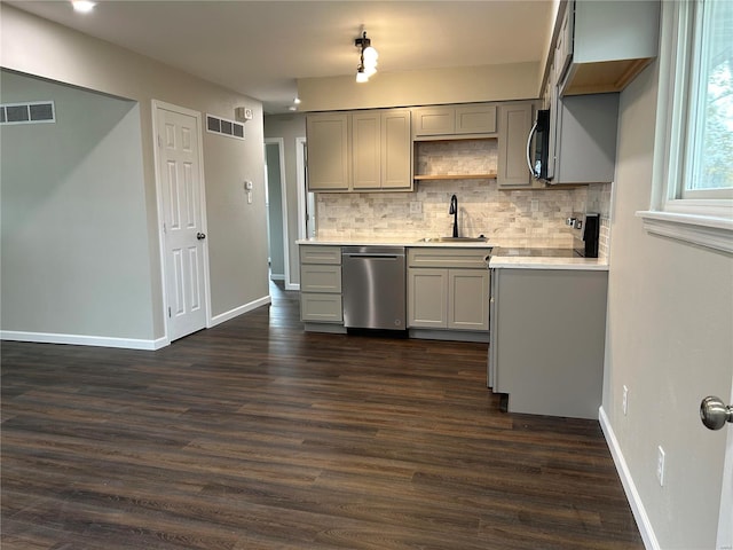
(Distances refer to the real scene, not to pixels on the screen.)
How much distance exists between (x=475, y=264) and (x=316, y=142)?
200cm

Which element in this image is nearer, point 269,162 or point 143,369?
point 143,369

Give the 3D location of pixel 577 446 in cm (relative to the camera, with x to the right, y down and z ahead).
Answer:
(108, 87, 258)

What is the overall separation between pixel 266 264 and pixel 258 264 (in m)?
0.18

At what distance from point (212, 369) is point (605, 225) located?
2937mm

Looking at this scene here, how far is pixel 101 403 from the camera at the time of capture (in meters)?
3.25

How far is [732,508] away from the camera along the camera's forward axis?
3.04 ft

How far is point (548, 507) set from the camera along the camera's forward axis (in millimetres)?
2070

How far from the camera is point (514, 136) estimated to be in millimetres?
4586

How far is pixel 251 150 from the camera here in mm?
5910

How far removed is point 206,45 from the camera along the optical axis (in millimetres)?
3963

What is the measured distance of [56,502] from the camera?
217 cm

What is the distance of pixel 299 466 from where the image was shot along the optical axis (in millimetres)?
2426

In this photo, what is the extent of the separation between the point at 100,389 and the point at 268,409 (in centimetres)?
132

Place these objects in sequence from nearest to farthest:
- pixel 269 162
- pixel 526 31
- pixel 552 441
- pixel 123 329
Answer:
pixel 552 441 → pixel 526 31 → pixel 123 329 → pixel 269 162

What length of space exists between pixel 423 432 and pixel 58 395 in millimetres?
2461

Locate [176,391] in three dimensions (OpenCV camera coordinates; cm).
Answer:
(-129, 79, 345)

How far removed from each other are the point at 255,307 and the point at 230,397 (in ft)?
9.28

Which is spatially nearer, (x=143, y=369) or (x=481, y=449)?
(x=481, y=449)

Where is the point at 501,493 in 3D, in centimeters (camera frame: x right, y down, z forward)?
(58, 94, 218)

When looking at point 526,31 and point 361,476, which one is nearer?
point 361,476

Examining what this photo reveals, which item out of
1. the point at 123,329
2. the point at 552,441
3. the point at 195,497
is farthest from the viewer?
the point at 123,329

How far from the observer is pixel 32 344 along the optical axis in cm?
470
